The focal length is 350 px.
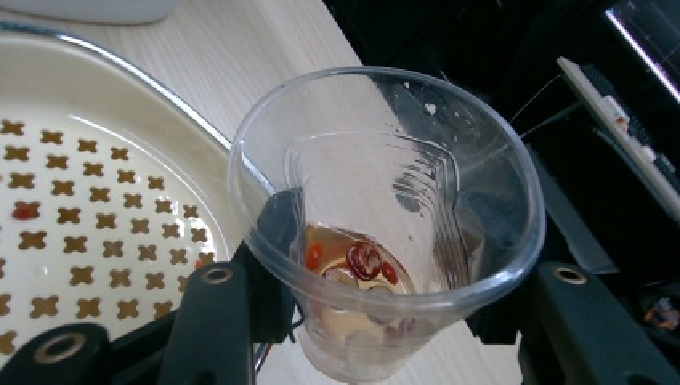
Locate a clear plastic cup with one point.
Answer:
[385,161]

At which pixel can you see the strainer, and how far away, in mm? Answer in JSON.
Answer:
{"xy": [97, 199], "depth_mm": 130}

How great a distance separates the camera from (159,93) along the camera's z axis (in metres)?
0.140

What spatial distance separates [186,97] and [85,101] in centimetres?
18.4

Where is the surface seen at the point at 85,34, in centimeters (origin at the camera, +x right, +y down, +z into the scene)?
(-20.5, -12.8, 28.0)

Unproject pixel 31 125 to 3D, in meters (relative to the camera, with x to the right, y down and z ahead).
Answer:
(-0.115, -0.025, 0.129)

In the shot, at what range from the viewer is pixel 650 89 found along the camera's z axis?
55.09 inches

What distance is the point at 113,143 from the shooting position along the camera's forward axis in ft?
0.472

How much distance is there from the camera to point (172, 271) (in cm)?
13.3

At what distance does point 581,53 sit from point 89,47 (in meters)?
1.982

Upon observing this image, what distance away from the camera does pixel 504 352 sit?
0.405 metres

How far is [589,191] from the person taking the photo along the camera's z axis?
1412mm

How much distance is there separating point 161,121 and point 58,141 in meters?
0.037

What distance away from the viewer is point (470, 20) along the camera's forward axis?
66.33 inches

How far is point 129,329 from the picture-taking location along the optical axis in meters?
0.116

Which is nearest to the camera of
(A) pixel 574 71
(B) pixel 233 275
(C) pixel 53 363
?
(C) pixel 53 363

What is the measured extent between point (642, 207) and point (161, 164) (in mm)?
1678

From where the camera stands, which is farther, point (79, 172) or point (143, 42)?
point (143, 42)

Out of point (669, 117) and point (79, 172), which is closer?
point (79, 172)
